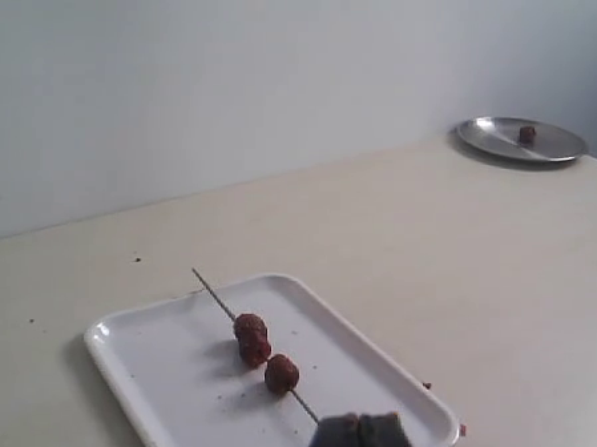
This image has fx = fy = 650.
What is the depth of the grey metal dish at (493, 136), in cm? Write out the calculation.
Actual size ≈ 19.8 cm
Edges: (456, 130), (586, 149)
Size in pixels = √((586 − 456)² + (149 − 130)²) = 131 px
Depth = focal length × actual size / size in pixels = 650 × 19.8 / 131 = 98.2 cm
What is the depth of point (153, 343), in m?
0.528
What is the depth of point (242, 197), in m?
0.786
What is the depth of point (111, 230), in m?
0.690
